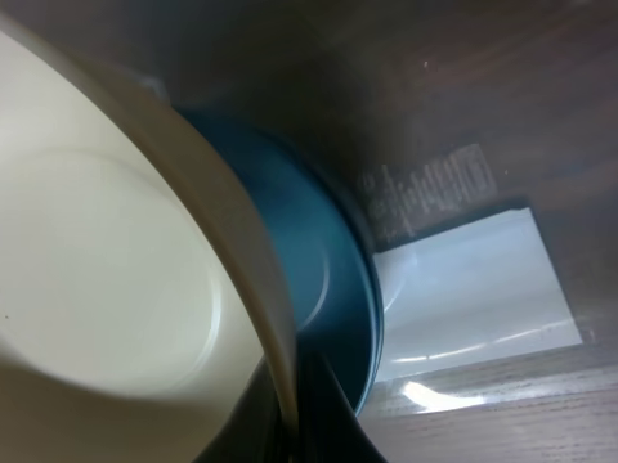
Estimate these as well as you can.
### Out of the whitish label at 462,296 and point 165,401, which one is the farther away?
The whitish label at 462,296

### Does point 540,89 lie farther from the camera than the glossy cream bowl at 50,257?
Yes

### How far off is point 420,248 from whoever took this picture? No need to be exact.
Around 22 centimetres

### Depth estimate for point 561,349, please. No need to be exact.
Around 21 centimetres

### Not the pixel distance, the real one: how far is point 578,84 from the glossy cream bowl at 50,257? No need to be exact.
Around 22 centimetres

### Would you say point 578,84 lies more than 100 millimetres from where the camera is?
Yes

